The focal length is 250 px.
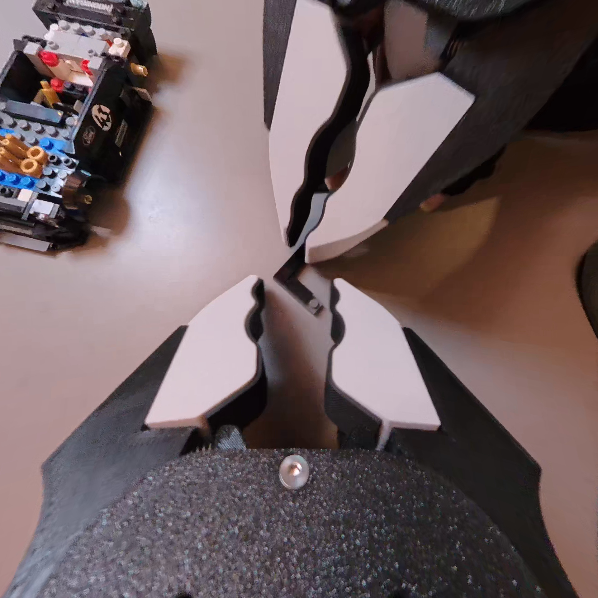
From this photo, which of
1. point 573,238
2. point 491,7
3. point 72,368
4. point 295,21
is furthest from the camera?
point 573,238

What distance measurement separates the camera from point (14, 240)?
14.6 cm

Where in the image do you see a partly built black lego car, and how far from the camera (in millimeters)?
(64, 129), 138 millimeters

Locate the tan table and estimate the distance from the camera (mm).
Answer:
(194, 194), 161 mm

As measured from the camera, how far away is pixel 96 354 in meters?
0.14

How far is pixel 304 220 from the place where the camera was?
0.443ft

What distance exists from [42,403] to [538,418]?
270 millimetres

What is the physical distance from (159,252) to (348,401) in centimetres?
14.1

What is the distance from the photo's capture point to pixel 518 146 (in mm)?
175

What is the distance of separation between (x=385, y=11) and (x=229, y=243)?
0.387ft

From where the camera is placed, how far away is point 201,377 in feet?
0.24

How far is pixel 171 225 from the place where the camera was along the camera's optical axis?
0.512 ft

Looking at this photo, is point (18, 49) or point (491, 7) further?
point (18, 49)

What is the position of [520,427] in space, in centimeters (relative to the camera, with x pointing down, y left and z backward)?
(7.1, -12.2, -13.8)

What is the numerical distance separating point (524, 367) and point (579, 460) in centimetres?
5.3

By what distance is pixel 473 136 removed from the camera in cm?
7.1

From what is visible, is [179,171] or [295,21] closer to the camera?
[295,21]

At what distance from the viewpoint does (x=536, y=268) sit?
157mm

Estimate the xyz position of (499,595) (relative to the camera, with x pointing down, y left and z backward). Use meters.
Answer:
(0.043, -0.029, -0.036)
